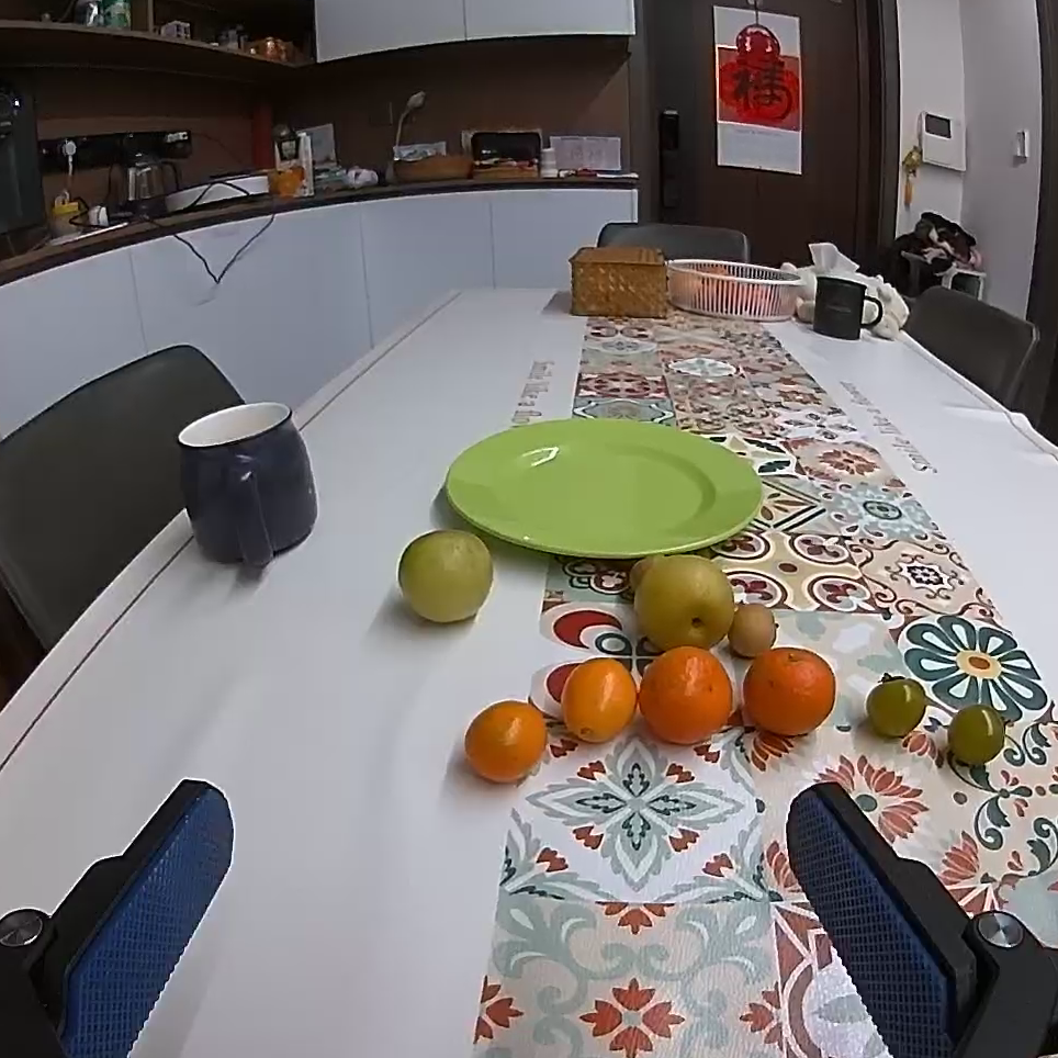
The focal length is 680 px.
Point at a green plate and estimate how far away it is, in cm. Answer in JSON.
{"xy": [556, 486], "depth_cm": 48.3}
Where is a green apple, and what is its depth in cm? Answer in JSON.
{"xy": [447, 570], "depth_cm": 33.5}
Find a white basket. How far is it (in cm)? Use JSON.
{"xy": [709, 288], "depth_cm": 102.0}
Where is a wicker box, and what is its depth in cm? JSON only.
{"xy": [611, 278], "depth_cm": 99.0}
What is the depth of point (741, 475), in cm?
46.1
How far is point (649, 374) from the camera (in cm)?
74.0
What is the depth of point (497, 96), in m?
1.860
